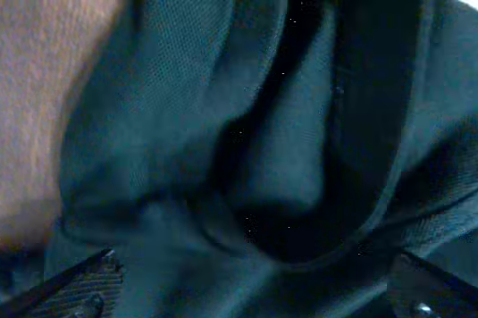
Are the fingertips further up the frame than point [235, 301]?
Yes.

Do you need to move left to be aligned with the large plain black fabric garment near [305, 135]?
no

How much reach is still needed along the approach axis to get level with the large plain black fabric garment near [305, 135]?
Roughly 3.3 cm ahead of the tips.

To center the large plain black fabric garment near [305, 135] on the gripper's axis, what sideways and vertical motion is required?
Shift 1.9 cm to the right and 3.4 cm up.

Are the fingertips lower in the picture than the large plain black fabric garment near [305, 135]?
Yes.

